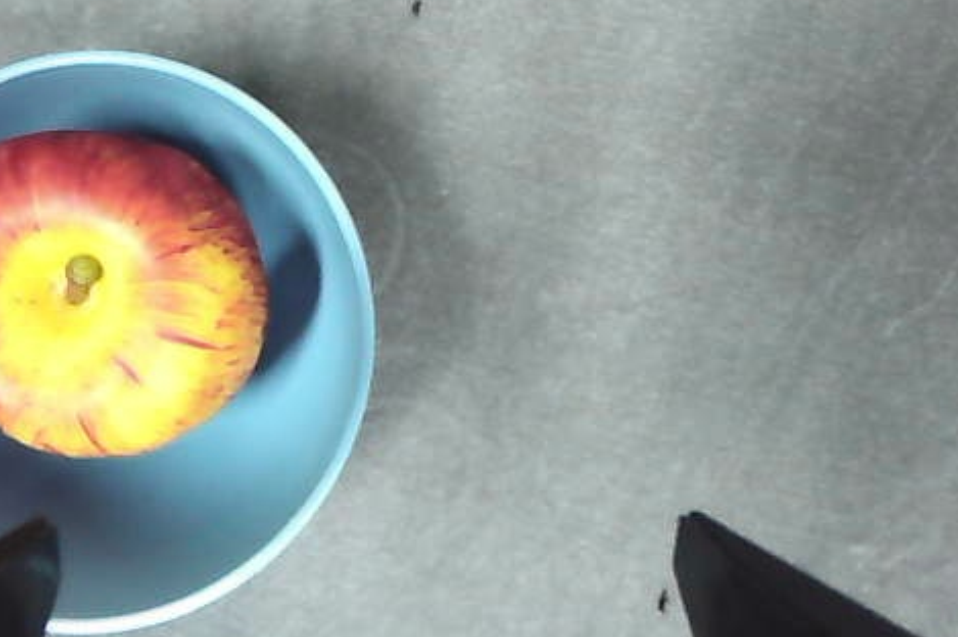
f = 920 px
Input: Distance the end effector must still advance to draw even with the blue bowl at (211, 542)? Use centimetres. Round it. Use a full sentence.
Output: Measured along the approach axis, the fingertips are short of the blue bowl at (211, 542) by 7 centimetres.
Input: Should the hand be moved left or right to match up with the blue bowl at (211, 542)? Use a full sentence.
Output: To line up with the blue bowl at (211, 542), the gripper must shift left.
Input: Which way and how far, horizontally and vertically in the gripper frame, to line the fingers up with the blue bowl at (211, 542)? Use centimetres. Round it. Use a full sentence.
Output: In the gripper frame, pointing the fingers straight at the blue bowl at (211, 542) calls for a shift of 4 centimetres left and 5 centimetres down.
